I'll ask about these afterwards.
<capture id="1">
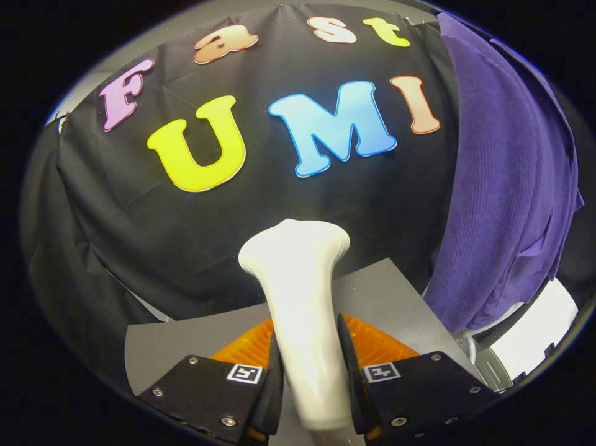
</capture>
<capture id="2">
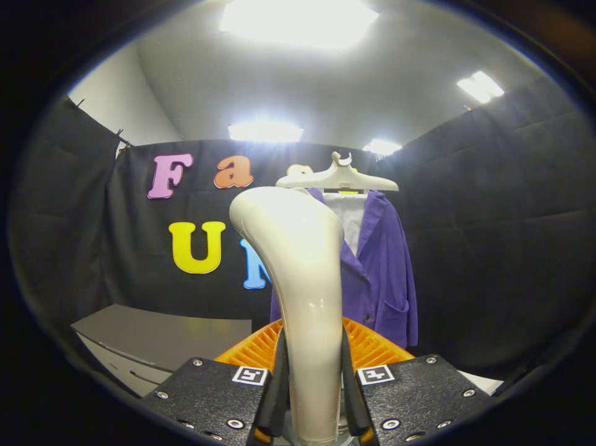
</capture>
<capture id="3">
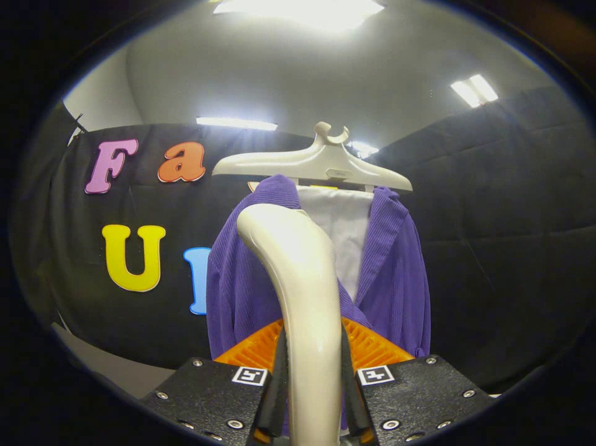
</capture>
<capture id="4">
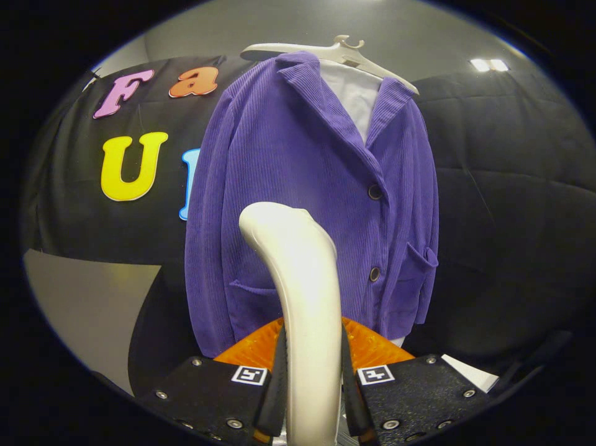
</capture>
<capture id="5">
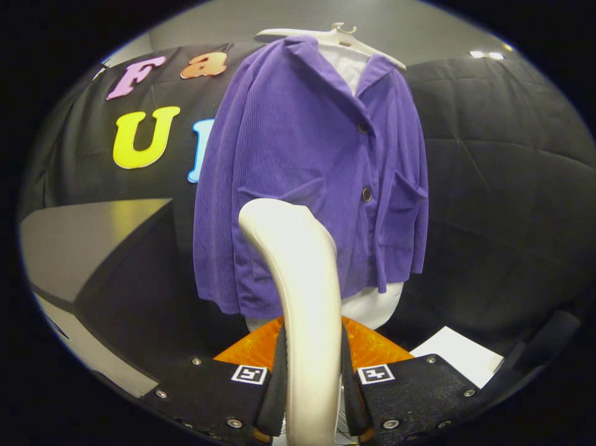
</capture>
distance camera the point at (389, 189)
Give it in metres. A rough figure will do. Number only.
0.30
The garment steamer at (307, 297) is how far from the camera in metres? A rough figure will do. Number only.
0.11
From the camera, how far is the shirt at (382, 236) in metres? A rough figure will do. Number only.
0.32
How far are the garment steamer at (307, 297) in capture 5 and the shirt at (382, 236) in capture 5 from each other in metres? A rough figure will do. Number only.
0.26
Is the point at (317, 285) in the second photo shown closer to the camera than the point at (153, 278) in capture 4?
yep
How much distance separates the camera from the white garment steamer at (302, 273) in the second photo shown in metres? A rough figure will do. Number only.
0.11
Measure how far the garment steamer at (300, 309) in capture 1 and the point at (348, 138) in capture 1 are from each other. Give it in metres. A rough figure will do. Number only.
0.64
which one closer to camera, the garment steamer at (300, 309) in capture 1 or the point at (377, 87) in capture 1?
garment steamer at (300, 309) in capture 1
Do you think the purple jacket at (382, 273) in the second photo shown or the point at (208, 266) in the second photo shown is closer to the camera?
purple jacket at (382, 273) in the second photo shown
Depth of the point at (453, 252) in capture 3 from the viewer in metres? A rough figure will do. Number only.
0.58
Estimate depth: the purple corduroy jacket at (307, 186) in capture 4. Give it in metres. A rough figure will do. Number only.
0.24
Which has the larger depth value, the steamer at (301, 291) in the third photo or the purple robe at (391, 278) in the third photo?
purple robe
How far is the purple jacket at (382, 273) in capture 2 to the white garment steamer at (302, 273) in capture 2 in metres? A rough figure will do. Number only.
0.46
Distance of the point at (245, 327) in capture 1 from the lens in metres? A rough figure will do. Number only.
0.22
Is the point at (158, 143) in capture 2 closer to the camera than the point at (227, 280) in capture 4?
nope
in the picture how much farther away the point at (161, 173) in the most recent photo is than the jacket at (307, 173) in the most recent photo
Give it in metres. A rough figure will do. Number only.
0.37
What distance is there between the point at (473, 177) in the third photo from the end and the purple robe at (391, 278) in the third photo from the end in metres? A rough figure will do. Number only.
0.63
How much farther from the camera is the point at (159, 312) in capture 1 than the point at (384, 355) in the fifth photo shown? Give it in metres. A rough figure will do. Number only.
0.49
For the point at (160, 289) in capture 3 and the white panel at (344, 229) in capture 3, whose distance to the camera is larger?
point at (160, 289) in capture 3
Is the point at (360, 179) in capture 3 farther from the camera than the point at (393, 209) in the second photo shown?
nope
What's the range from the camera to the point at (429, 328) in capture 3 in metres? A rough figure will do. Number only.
0.29
